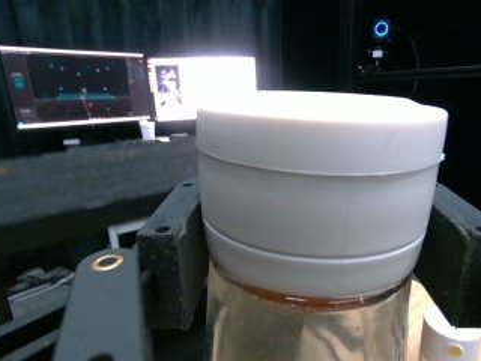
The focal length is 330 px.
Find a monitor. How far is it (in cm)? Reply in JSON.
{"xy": [75, 87], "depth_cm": 175.7}
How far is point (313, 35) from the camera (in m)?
1.473
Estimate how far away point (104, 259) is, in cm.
7.2
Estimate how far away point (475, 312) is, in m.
0.075
